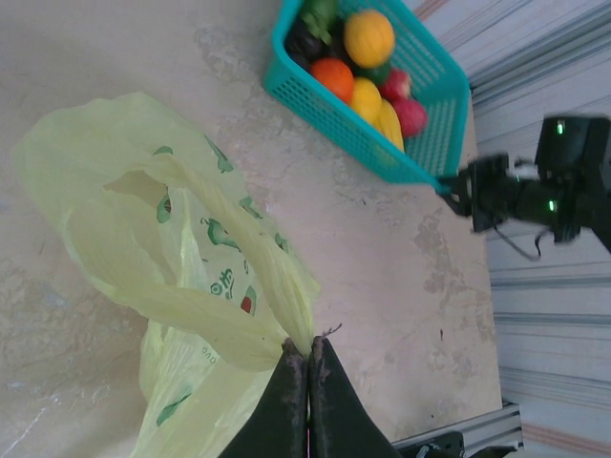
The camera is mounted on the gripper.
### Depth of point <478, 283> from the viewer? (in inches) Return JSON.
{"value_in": 30.1}

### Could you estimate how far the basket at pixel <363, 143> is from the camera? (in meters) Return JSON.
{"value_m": 0.544}

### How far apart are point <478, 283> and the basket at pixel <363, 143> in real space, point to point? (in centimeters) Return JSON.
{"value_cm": 42.7}

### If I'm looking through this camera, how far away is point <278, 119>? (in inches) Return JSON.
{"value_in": 21.4}

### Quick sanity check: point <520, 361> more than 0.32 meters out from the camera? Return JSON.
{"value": true}

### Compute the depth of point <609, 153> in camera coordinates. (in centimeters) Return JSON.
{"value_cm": 36.9}

